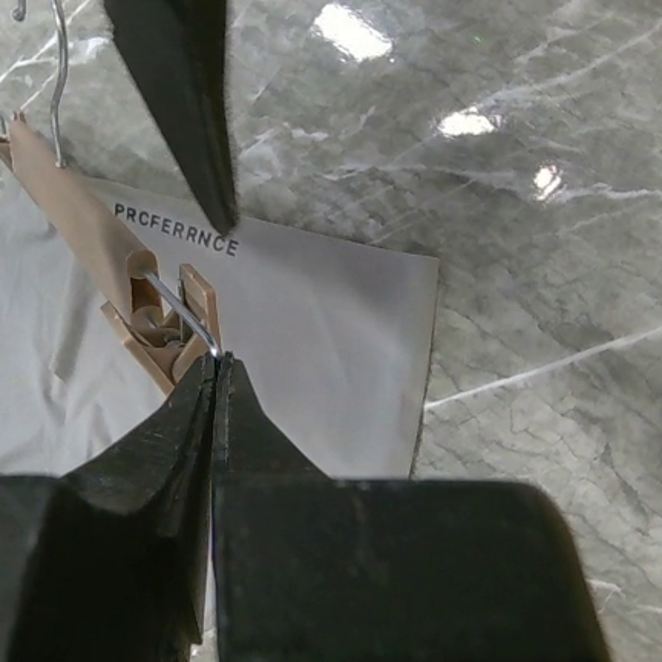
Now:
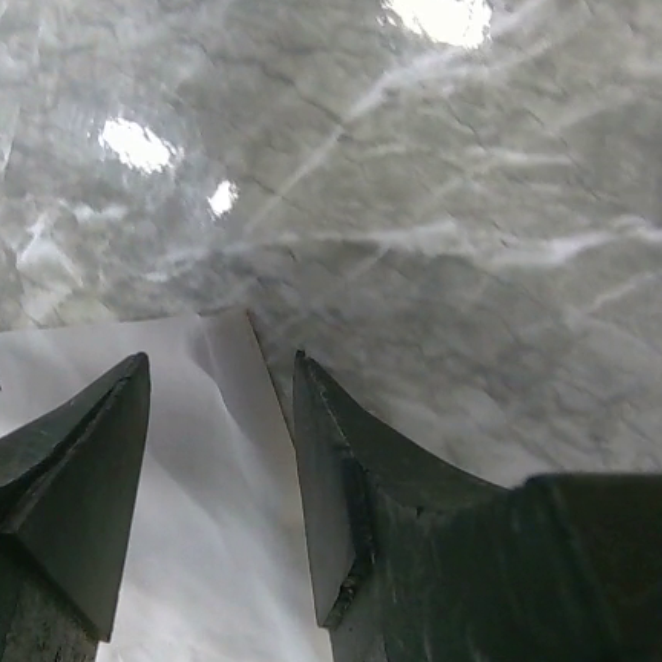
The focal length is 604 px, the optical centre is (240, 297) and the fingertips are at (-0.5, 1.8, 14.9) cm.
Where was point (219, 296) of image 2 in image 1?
[367, 194]
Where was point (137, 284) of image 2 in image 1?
[317, 179]
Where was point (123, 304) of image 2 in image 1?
[303, 190]
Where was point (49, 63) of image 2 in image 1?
[309, 47]
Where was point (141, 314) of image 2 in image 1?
[314, 198]
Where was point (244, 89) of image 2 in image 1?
[420, 84]
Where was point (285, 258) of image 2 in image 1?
[414, 177]
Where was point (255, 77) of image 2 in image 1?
[428, 79]
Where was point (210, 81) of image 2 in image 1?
[402, 76]
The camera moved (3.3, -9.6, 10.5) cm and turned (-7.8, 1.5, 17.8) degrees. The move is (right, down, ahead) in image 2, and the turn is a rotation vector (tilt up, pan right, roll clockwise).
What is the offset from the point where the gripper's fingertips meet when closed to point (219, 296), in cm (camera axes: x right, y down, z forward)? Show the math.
In image 1: (367, 194)
Lens distortion: small
Corrected for the turn = (367, 194) rotated by (7.8, -1.5, -17.8) degrees = (304, 76)
Disparity in y = 76 - 296 = -220 px
Pixels from centre = 76 - 297 = -221 px
Depth = (focal length * move down - pixels from centre * move ahead) / disparity = (604 * (-9.6) - (-221) * 10.5) / (-220) = (-5798.4 - (-2320.5)) / (-220) = -3477.9 / (-220) = 15.8 cm
Right of the camera = (x - centre x) * depth / focal length = (219 - 240) * 15.8 / 604 = -0.5 cm
Down from the camera = (y - centre y) * depth / focal length = (296 - 297) * 15.8 / 604 = 0.0 cm
From the fingertips = (right, down, depth) - fingertips = (-0.5, 0.0, 15.8) - (-0.5, 1.8, 14.9) = (0.0, -1.8, 0.9) cm
Between the fingers? no
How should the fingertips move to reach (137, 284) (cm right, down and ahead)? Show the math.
In image 1: (317, 179)
Lens distortion: small
Corrected for the turn = (317, 179) rotated by (7.8, -1.5, -17.8) degrees = (250, 76)
Disparity in y = 76 - 284 = -208 px
Pixels from centre = 76 - 297 = -221 px
Depth = (focal length * move down - pixels from centre * move ahead) / disparity = (604 * (-9.6) - (-221) * 10.5) / (-208) = (-5798.4 - (-2320.5)) / (-208) = -3477.9 / (-208) = 16.7 cm
Right of the camera = (x - centre x) * depth / focal length = (137 - 240) * 16.7 / 604 = -2.8 cm
Down from the camera = (y - centre y) * depth / focal length = (284 - 297) * 16.7 / 604 = -0.4 cm
From the fingertips = (right, down, depth) - fingertips = (-2.8, -0.4, 16.7) - (-0.5, 1.8, 14.9) = (-2.3, -2.2, 1.8) cm
Between the fingers? no
